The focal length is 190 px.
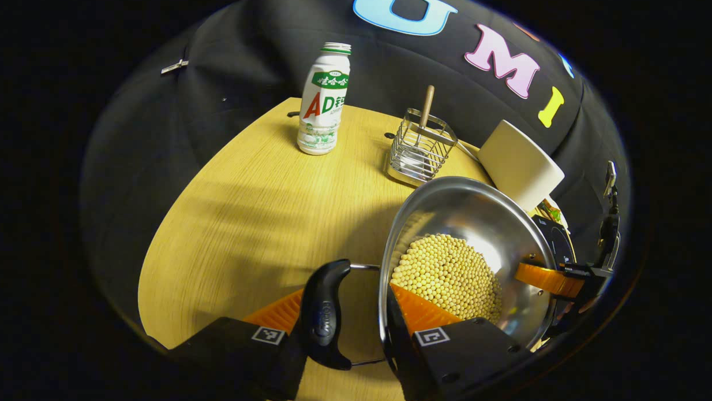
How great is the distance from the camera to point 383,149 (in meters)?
0.337

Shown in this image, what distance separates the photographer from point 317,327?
0.231 ft

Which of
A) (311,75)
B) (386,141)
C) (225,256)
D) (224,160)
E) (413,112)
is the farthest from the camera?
(386,141)

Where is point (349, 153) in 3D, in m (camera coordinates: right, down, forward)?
(-0.010, -0.086, 0.297)

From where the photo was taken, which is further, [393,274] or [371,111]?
[371,111]

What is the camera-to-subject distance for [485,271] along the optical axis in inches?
7.31

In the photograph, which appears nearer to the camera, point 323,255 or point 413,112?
point 323,255

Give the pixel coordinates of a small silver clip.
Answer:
(173, 66)

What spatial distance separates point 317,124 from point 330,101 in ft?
0.131

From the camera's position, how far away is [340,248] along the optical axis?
0.179 m

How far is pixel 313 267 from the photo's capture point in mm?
158

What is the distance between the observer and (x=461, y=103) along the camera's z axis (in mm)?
510

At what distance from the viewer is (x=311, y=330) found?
6.9cm

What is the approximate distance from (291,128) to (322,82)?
154 millimetres

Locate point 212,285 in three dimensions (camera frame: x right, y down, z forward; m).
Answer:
(-0.129, 0.085, 0.112)

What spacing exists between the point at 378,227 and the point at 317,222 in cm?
6.9

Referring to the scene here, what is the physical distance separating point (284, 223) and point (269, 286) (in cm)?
7.5

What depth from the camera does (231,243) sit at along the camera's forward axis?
0.147 meters
